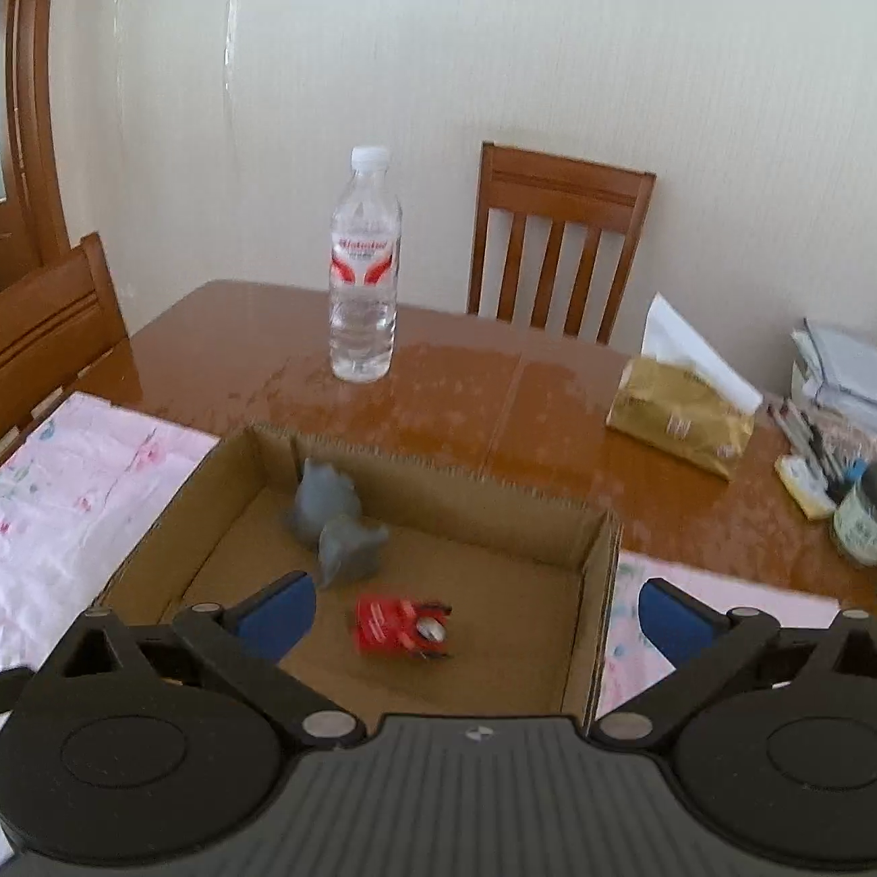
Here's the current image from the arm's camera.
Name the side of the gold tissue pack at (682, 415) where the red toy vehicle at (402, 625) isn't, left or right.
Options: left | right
right
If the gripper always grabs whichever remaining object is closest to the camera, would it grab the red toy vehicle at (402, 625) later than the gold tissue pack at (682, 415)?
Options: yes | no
no
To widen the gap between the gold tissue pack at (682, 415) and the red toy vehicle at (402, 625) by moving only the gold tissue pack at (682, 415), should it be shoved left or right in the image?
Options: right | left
right
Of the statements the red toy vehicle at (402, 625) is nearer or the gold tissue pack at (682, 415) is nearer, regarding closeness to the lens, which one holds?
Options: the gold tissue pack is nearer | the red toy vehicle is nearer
the red toy vehicle is nearer
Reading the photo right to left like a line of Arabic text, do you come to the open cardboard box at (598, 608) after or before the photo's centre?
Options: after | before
before
